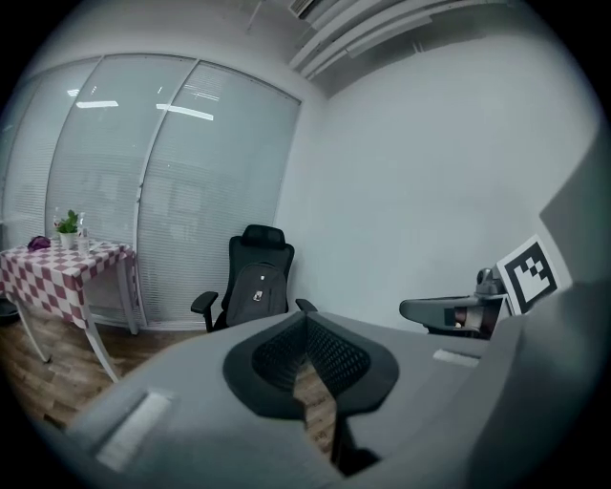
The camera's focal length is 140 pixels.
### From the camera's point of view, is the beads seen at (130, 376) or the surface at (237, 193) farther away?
I'd need a view that shows the beads, and this one doesn't.

### Which has the larger depth value, the chair seen at (249, 258) or the surface at (393, 137)?
the chair seen at (249, 258)

### Tell me how far it is between the bag seen at (258, 288) and the surface at (248, 243). Give it in mm.
about 399 mm

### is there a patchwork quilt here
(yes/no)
no

### Camera-wise, the surface at (328, 212) or the surface at (410, 273), which is closer?
the surface at (410, 273)

